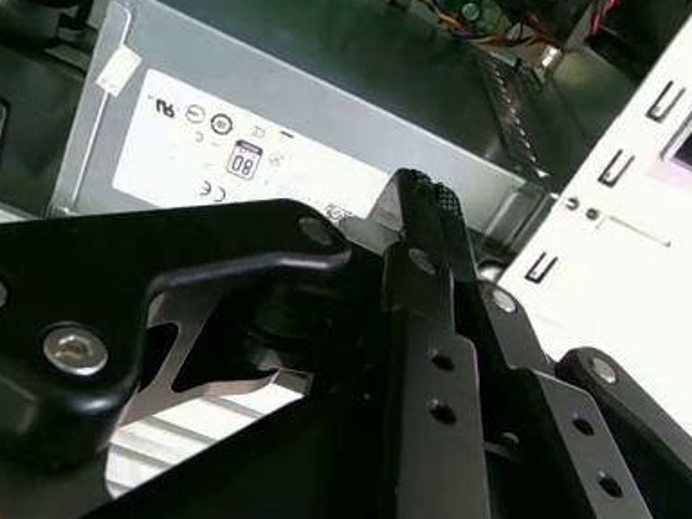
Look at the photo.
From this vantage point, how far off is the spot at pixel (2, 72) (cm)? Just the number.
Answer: 32.8
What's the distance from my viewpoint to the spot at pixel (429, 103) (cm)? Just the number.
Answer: 23.6
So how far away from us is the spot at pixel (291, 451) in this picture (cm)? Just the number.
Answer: 7.9
